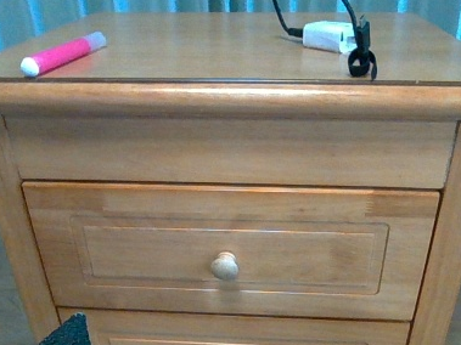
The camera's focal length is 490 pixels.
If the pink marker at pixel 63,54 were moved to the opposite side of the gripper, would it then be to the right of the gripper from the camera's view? Yes
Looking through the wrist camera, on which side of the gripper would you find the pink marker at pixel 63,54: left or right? Left
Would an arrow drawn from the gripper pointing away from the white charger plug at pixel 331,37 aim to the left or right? Left
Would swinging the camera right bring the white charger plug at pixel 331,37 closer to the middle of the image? Yes
